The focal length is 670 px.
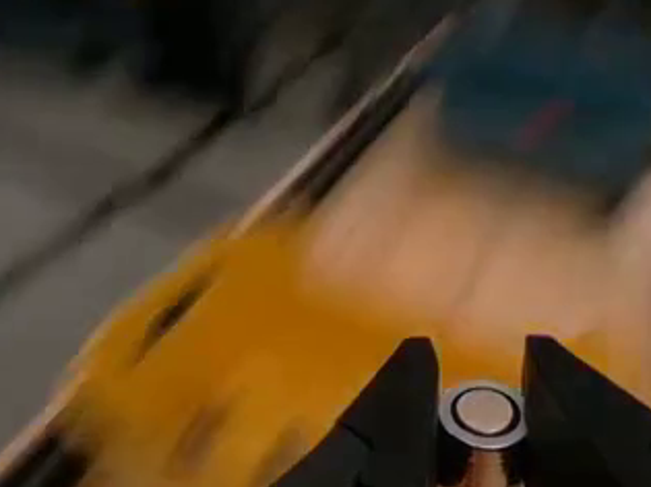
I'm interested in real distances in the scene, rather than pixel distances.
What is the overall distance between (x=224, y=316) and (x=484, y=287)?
0.590ft

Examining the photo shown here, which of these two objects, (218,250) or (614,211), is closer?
(218,250)

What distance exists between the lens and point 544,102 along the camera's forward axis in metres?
0.594

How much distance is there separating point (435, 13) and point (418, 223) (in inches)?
111.74

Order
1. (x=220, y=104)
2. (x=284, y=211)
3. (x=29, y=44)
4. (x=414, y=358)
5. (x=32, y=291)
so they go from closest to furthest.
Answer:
1. (x=414, y=358)
2. (x=284, y=211)
3. (x=32, y=291)
4. (x=220, y=104)
5. (x=29, y=44)

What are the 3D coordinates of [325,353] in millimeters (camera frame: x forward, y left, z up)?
(376, -1, -62)

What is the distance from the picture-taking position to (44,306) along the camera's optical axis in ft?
5.372

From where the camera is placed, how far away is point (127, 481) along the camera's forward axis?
1.037ft

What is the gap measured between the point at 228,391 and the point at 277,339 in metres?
0.042

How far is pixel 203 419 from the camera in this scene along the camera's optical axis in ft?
1.096

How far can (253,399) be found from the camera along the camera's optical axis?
351 millimetres

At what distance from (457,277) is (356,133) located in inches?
7.67

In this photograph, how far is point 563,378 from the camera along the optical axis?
83 millimetres

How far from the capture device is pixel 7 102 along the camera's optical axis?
99.63 inches

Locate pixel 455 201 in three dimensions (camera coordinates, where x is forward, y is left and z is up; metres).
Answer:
(0.523, -0.104, 0.033)

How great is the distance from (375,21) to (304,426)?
3199 mm

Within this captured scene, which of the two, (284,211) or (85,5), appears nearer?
(284,211)

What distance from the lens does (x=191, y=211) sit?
1991 millimetres

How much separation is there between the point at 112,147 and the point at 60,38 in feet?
2.078

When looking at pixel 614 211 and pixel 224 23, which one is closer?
pixel 614 211

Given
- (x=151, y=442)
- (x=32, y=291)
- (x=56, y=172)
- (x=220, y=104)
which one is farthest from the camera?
(x=220, y=104)

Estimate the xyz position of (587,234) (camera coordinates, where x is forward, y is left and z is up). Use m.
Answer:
(0.491, -0.201, 0.007)

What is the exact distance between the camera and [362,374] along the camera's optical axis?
0.365 m
